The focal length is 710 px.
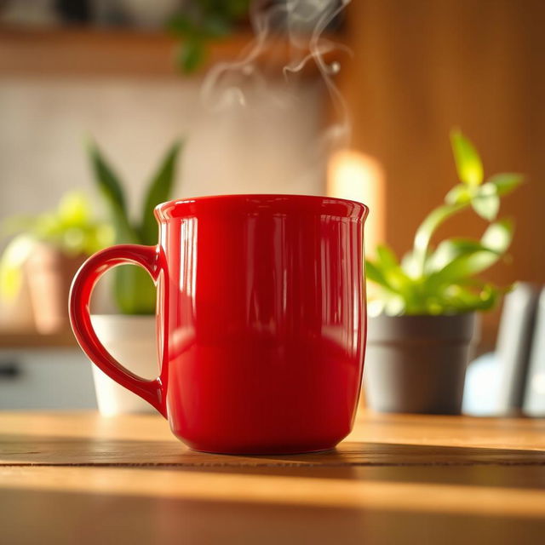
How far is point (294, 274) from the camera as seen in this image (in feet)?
1.26

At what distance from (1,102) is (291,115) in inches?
36.9

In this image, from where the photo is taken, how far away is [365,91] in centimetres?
189

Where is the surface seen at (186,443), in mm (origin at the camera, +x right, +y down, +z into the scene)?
(-49, 98, 407)

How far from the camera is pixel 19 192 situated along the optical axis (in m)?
2.29

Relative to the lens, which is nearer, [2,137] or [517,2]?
[517,2]

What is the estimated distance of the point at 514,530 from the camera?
0.78 ft

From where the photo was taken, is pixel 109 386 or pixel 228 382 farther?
pixel 109 386

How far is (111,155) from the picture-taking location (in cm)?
232

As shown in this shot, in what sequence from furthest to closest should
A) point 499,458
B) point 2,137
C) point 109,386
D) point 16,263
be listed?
point 2,137 > point 16,263 > point 109,386 > point 499,458

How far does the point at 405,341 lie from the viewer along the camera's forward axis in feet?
2.15

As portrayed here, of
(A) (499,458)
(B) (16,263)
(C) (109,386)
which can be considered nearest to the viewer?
(A) (499,458)

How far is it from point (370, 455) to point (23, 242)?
1556 millimetres

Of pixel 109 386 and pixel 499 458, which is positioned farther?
pixel 109 386

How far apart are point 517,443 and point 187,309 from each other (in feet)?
0.73

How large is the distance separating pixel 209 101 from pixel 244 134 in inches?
6.1

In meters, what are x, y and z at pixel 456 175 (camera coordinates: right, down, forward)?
(0.47, -0.25, 1.84)

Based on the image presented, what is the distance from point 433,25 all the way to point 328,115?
48 centimetres

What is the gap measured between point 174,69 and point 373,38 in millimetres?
608

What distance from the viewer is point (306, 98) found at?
7.69ft

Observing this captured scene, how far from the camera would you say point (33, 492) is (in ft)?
0.98

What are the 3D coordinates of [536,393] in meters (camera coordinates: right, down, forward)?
(0.47, 0.22, 1.28)

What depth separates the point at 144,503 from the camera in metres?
0.28
